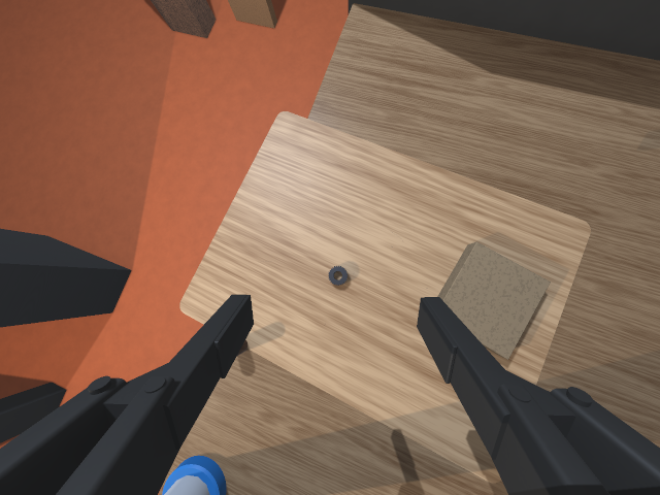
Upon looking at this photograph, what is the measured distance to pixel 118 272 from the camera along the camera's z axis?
119.1 centimetres

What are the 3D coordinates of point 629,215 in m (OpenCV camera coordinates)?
(0.456, -0.049, 0.358)

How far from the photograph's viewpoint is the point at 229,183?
50.48 inches

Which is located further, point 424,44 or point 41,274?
point 41,274

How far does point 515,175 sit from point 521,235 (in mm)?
99

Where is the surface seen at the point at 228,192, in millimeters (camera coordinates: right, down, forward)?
(-551, -299, 1275)

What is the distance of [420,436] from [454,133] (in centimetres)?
48.1

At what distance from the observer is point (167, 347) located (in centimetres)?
118.3

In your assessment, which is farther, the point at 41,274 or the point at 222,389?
the point at 41,274

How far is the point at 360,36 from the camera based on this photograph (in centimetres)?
44.8

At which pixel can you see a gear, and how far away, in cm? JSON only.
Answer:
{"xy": [332, 277], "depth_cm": 37.2}

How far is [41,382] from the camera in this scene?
4.004 feet

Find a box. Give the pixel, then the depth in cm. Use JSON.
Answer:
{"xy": [493, 297], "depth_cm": 33.1}

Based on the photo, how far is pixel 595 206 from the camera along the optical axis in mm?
364

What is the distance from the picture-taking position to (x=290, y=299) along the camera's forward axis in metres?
0.388

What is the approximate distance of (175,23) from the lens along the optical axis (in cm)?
140.4

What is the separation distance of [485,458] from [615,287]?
31.2cm

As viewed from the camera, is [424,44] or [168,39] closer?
[424,44]

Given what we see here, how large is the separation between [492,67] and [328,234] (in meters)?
0.413
